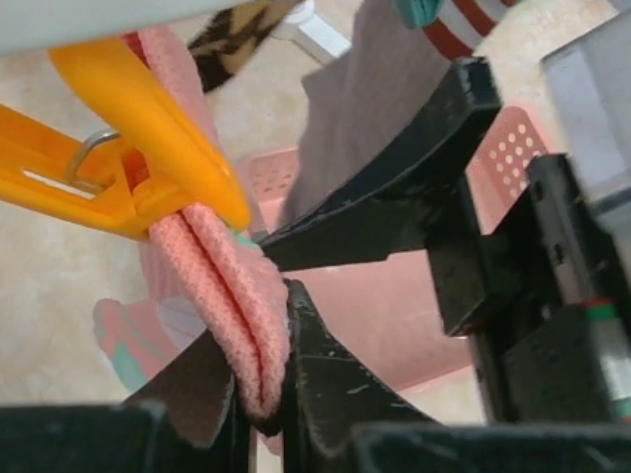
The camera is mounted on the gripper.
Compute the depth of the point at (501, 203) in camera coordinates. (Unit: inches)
About 25.6 in.
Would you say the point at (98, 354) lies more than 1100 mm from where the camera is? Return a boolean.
False
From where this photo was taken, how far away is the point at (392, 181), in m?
About 0.216 m.
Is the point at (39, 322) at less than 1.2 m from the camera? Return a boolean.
True
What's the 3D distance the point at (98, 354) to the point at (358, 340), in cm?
About 21.3 cm.
